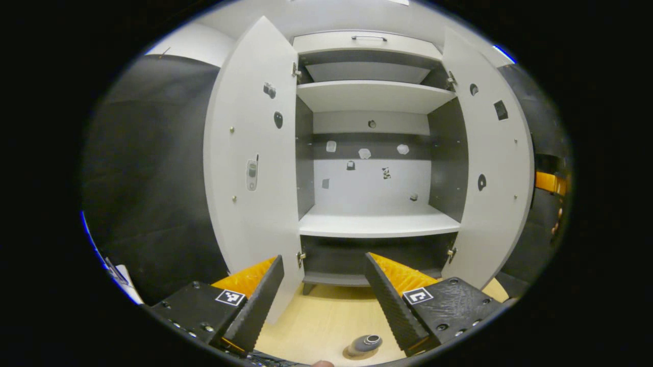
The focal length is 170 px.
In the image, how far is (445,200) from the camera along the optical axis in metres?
0.435

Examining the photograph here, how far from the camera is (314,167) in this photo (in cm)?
63.2

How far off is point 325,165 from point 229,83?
0.507 metres

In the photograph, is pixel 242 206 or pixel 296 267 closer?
pixel 242 206

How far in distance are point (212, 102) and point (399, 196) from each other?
656 mm

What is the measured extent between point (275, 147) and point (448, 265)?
550mm

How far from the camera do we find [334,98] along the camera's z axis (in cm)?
45.5

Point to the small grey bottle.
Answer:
(368, 343)

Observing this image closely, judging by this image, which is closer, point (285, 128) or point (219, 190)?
point (219, 190)

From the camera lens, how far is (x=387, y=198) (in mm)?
615

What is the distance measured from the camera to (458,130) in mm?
323

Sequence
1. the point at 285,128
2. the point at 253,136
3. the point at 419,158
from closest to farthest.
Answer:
1. the point at 253,136
2. the point at 285,128
3. the point at 419,158

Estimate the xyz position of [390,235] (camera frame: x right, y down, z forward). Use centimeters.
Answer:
(15.5, 13.5, 35.4)

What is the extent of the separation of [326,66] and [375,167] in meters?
0.478

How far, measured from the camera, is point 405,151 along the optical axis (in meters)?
0.564

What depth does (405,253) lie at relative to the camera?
49.7 cm

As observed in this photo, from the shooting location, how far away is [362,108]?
544 millimetres

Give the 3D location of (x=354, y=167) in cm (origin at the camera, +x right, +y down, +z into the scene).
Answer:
(10.8, -8.2, 61.0)

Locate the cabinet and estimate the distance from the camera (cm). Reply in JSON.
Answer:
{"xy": [377, 225], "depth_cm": 40.9}
